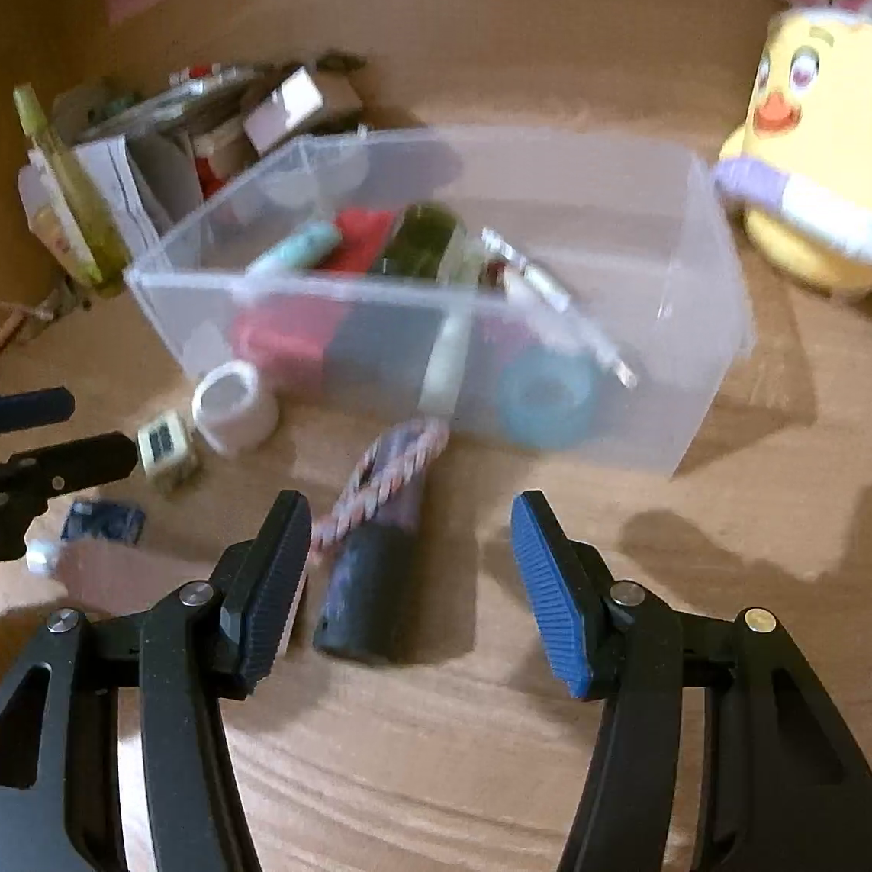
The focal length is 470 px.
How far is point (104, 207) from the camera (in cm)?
32.5
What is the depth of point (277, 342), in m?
0.194
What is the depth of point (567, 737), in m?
0.107
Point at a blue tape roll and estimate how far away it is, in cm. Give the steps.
Position in the image: (549, 391)
Opposite edges: (497, 390), (596, 407)
Size in pixels = sqrt((596 - 497)**2 + (407 - 390)**2) = 100 px
True size ~ 3.5 cm
Distance from the camera = focal length * true size / size in pixels = 470 * 3.5 / 100 = 16.4 cm
